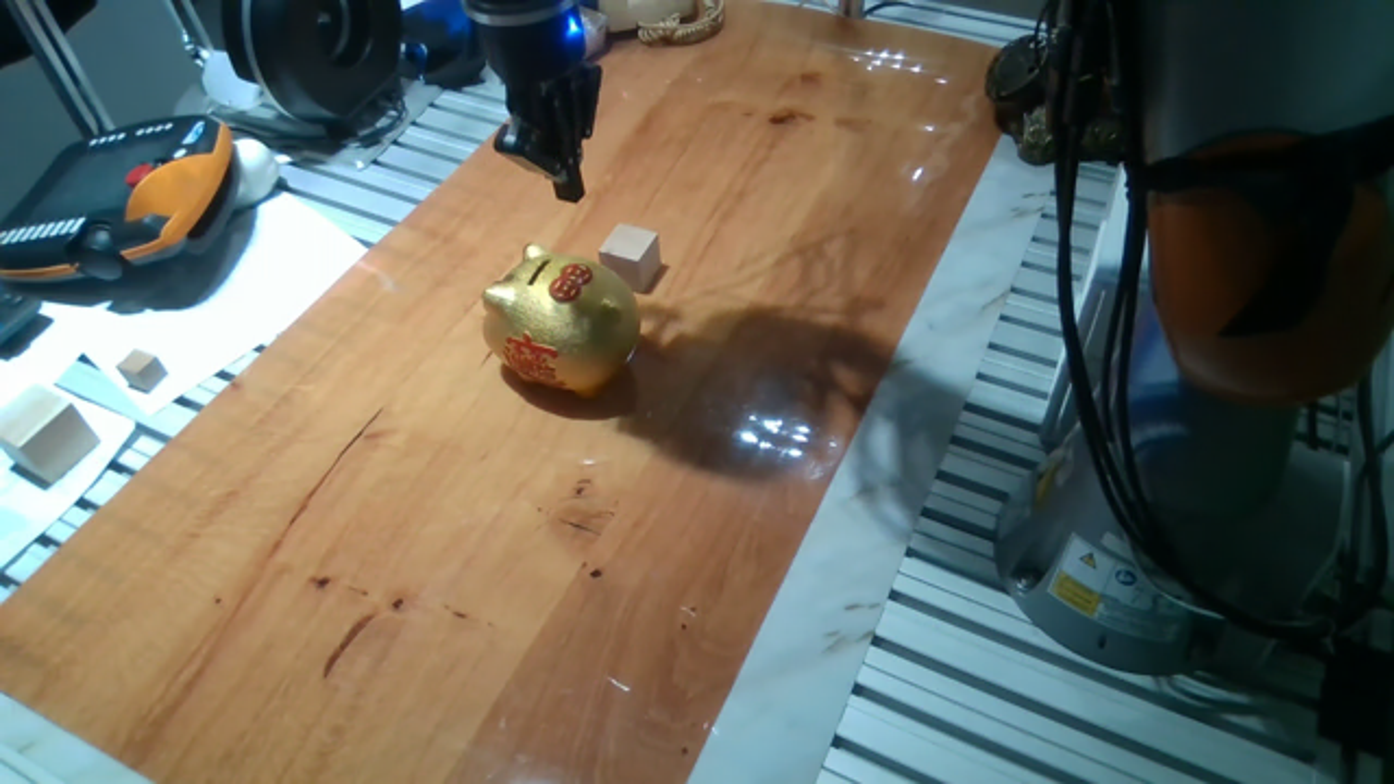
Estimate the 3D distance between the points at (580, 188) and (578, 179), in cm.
0.9
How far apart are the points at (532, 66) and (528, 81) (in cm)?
1.3
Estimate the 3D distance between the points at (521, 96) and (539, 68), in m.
0.027
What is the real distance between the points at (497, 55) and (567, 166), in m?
0.114
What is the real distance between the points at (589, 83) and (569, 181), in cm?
7.9
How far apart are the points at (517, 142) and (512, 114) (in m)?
0.024
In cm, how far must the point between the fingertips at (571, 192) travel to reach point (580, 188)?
0.9
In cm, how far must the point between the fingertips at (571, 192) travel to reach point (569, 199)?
1.2
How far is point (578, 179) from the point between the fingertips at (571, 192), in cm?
1.5
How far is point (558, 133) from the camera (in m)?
0.775
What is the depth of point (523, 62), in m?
0.716
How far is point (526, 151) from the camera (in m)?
0.750
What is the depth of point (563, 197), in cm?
82.8
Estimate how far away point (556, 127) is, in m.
0.771
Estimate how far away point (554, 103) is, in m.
0.754
